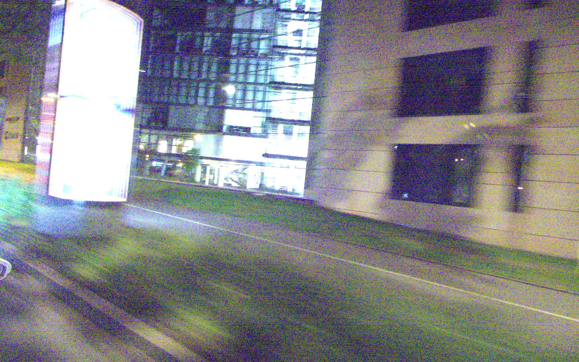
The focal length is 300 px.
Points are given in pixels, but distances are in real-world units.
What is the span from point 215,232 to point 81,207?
116 inches

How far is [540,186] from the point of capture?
9808 millimetres

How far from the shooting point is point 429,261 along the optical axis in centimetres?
677

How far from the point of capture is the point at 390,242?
7.74 meters

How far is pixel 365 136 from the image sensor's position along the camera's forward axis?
42.7 ft

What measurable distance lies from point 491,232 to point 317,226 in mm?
6458

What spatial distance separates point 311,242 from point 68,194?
510 cm

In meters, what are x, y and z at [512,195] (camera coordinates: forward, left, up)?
(10.67, -7.95, -0.21)

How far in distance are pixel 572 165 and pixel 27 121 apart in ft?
157

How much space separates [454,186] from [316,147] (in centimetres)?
759

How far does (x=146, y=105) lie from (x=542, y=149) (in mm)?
45389

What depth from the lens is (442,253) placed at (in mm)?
7104

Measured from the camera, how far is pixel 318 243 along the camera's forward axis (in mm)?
7417

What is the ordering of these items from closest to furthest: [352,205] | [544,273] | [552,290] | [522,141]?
1. [552,290]
2. [544,273]
3. [522,141]
4. [352,205]

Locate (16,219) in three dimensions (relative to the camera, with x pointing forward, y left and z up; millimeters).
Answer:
(6199, 5712, -606)

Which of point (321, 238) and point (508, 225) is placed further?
point (508, 225)

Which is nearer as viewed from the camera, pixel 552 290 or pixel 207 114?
pixel 552 290

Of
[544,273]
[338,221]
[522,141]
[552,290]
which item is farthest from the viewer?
[522,141]

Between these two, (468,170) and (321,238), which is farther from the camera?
(468,170)

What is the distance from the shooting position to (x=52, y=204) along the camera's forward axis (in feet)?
17.3

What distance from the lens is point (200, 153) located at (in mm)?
41384

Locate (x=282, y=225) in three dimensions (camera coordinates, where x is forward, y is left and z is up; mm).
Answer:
(9092, 259, -1072)

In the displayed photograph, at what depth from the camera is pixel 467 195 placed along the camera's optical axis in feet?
36.2
